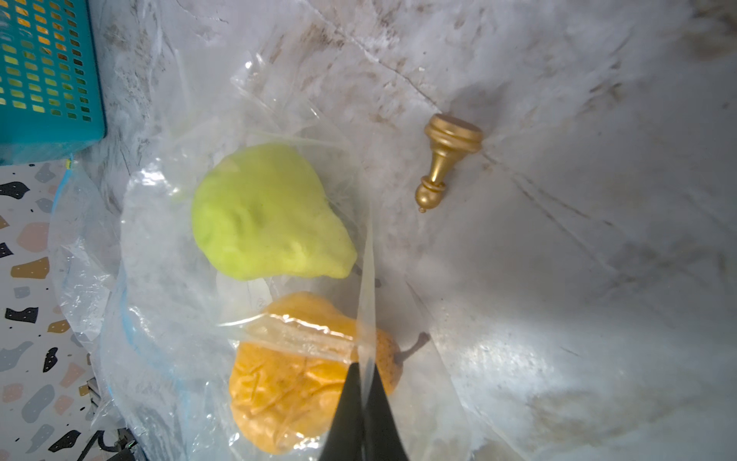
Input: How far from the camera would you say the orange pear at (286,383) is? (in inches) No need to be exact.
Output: About 5 in
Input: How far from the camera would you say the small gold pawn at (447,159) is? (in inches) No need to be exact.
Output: About 4 in
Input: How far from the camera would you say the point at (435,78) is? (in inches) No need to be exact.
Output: About 5 in
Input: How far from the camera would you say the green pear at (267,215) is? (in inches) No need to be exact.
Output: About 5 in
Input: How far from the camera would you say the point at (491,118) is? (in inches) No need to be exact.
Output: About 5 in
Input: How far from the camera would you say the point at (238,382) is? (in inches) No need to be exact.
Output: About 5 in
